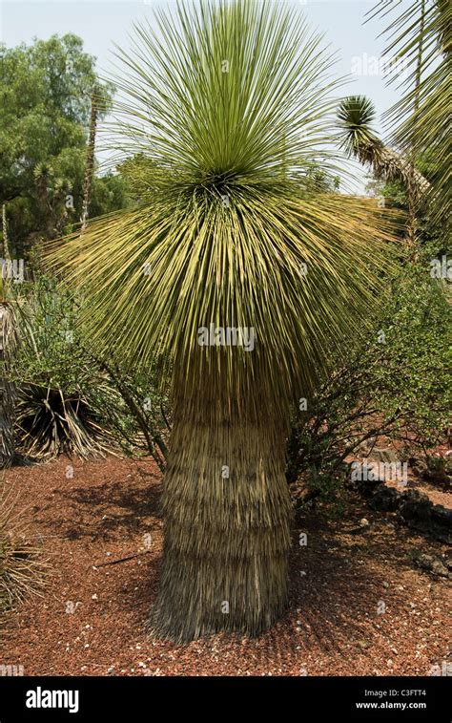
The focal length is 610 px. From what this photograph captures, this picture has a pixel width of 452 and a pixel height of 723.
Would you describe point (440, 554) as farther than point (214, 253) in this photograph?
Yes

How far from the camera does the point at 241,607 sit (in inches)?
163

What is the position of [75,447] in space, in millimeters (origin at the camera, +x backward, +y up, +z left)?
(-9500, -1346, 2356)

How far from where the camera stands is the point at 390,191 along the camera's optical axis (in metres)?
20.5

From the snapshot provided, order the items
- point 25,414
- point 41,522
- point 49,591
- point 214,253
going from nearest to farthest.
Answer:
point 214,253 → point 49,591 → point 41,522 → point 25,414

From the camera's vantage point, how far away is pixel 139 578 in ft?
17.8

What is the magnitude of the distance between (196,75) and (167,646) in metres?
3.83

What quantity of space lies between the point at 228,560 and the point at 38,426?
6473 mm

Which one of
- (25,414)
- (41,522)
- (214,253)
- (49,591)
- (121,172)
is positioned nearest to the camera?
(214,253)

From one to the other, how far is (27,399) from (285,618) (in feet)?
22.2

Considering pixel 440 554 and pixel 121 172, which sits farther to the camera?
pixel 440 554

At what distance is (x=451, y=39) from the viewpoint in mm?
3100

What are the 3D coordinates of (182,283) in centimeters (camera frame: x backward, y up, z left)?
(-361, 47, 26)

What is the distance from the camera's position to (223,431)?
13.4 feet

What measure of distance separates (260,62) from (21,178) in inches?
955

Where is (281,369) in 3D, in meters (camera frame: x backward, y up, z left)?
(-3.78, -0.05, -0.35)

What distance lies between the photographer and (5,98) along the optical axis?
81.4 ft

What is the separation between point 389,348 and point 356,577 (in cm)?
205

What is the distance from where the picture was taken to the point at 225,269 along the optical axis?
3535 mm

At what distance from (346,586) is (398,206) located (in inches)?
803

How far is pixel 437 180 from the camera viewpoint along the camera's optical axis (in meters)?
3.31

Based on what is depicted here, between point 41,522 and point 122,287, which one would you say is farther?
point 41,522

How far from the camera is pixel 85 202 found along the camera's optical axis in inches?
481
